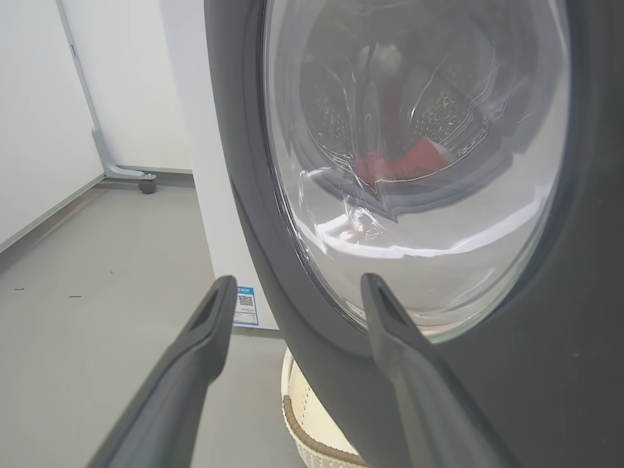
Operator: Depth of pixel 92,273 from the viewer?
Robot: 58.7 centimeters
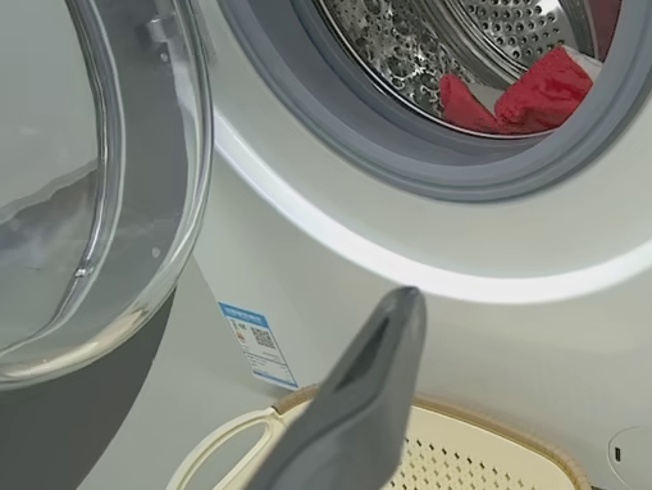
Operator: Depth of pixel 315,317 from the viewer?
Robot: 59.8 centimeters
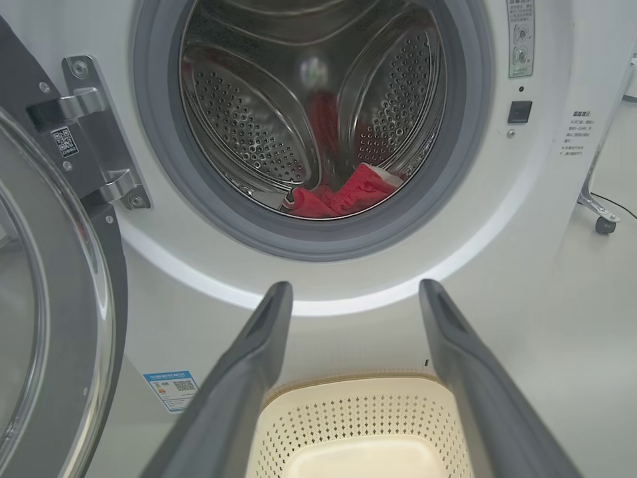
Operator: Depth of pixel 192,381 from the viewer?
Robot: 48.1 centimeters
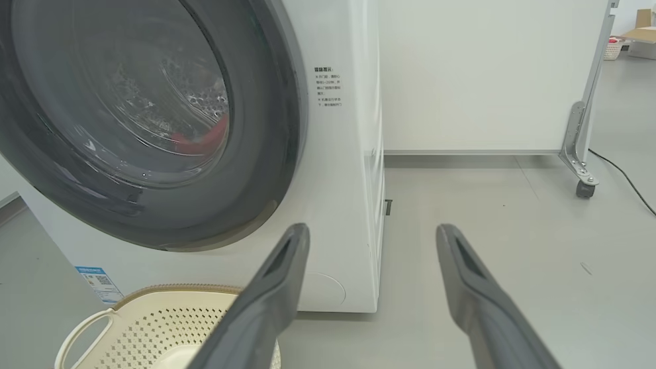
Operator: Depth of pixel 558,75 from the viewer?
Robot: 86.5 centimeters
